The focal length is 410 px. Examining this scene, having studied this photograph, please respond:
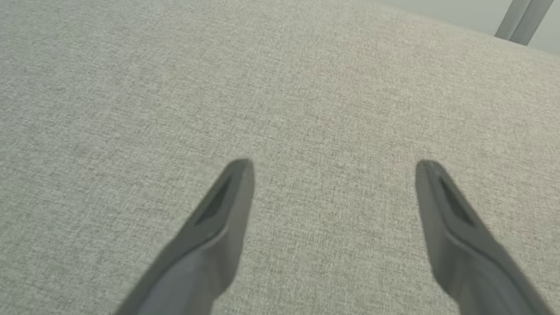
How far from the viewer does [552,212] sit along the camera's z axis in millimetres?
219

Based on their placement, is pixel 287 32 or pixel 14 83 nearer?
pixel 14 83

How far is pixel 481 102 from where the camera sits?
29.0cm

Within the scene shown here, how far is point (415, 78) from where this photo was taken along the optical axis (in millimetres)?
302

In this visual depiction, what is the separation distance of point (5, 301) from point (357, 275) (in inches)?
5.60

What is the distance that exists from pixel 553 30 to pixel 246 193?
0.832 meters

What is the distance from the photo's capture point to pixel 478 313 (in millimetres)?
66

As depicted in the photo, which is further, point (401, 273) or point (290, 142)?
point (290, 142)

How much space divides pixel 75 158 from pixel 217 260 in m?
0.157

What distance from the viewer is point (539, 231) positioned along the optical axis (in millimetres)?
208

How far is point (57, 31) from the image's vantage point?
292mm

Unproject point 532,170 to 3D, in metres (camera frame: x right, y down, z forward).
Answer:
(0.161, 0.008, 0.241)

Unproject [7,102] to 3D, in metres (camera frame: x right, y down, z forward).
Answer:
(-0.150, -0.031, 0.234)

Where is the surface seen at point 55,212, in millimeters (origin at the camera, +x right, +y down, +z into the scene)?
(-100, 24, 190)

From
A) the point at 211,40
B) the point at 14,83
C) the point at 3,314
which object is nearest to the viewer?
the point at 3,314

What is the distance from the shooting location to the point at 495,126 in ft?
0.884

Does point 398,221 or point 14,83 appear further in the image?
point 14,83

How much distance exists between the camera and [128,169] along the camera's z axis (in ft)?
0.687

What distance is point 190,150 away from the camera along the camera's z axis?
0.221 meters

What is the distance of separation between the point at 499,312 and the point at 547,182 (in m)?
0.217

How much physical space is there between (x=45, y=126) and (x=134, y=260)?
98 millimetres

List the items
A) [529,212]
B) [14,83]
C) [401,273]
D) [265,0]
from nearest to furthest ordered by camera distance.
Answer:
[401,273]
[529,212]
[14,83]
[265,0]

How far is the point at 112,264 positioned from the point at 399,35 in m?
0.302
